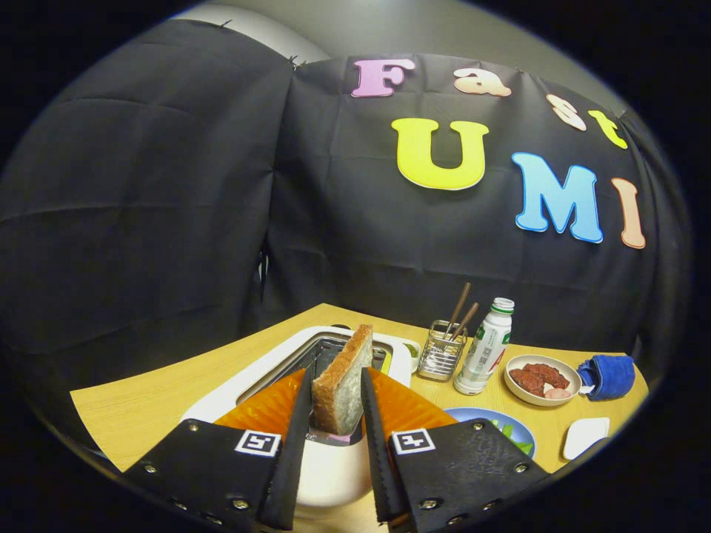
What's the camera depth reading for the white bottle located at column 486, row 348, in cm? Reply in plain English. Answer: The distance from the camera to the white bottle located at column 486, row 348 is 30.5 cm.
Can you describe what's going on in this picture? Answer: A gripper with orange-sided fingers holds a slice of bread over a white appliance on a table with a bottle, dishes of food and a blue cloth, in front of a black curtain with colorful letters.
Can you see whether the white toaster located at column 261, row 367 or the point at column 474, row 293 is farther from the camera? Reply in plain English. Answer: Checking the white toaster located at column 261, row 367 against the point at column 474, row 293, the farther from the camera turns out to be the point at column 474, row 293.
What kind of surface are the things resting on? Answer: A light wooden table.
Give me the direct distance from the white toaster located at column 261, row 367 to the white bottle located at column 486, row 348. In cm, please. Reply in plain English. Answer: The real-world distance between the white toaster located at column 261, row 367 and the white bottle located at column 486, row 348 is approximately 31.8 cm.
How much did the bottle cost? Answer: The photo can't show that.
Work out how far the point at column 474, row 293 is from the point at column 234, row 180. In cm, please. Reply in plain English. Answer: distance from the point at column 474, row 293 to the point at column 234, row 180 is roughly 80.6 cm
